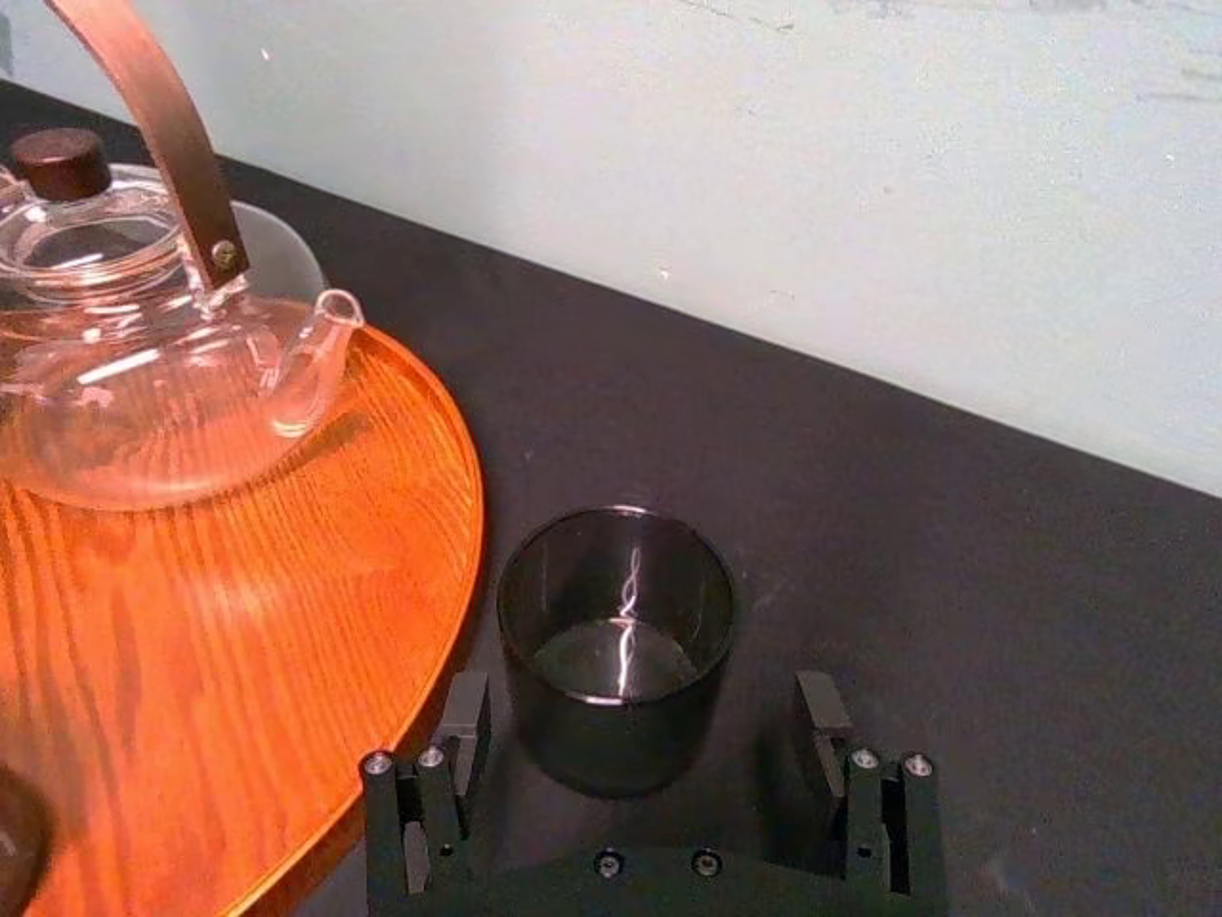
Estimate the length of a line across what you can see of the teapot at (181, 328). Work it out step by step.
Real size ≈ 14.5 cm
Endpoints: (181, 81), (181, 503)
Size in the image = 503 - 81 = 422 px
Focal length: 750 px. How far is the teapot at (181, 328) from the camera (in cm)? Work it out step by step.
Distance = focal length * real size / size in the image = 750 * 14.5 / 422 = 25.8 cm
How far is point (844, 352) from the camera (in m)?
0.38
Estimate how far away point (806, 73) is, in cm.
31.1
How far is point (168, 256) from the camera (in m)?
0.26
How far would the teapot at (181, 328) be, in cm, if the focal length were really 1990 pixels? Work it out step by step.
Distance = focal length * real size / size in the image = 1990 * 14.5 / 422 = 68.4 cm
